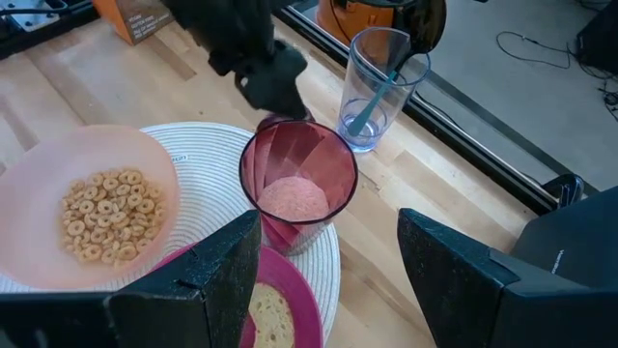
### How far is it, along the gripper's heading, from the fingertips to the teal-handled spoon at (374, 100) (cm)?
25.1 cm

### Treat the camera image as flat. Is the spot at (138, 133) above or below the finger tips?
above

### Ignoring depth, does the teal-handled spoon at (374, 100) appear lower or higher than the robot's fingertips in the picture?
higher

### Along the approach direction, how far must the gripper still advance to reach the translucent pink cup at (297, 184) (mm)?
210 mm

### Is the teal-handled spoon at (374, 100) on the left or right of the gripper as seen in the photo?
right

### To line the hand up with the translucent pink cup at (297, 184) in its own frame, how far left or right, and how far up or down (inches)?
0.7 in to the left, 2.7 in down

